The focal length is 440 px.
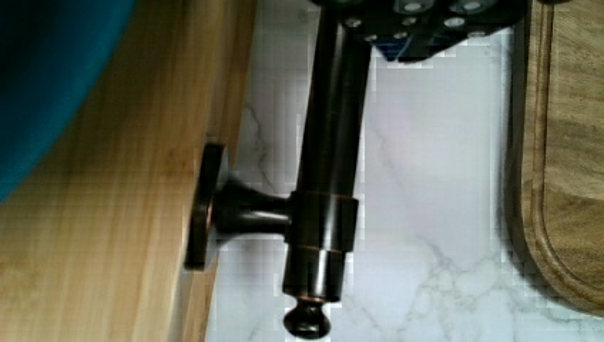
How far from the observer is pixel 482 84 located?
0.872ft

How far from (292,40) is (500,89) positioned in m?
0.129

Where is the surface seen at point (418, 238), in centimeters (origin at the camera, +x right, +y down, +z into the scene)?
(6.2, 4.1, 24.8)

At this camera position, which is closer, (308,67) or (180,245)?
(180,245)

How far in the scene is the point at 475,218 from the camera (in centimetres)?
25.3

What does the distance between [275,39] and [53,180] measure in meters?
0.175

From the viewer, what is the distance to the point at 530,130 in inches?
9.73

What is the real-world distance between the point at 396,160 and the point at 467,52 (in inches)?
3.22

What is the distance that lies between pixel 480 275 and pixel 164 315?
0.203 metres

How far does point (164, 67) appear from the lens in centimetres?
10.3

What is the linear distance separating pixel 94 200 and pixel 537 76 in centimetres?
24.6

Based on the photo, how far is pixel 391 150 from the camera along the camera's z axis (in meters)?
0.253

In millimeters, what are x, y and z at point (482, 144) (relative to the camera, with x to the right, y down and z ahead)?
(102, -13, 260)

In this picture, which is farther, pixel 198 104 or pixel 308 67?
pixel 308 67

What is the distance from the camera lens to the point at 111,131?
3.93 inches

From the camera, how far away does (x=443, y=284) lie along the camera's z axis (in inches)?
9.71

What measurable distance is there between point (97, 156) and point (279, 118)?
150 millimetres

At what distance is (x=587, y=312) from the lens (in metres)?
0.243

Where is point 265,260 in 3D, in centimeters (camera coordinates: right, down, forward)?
(-2.3, 4.9, 23.0)

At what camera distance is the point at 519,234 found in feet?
0.801
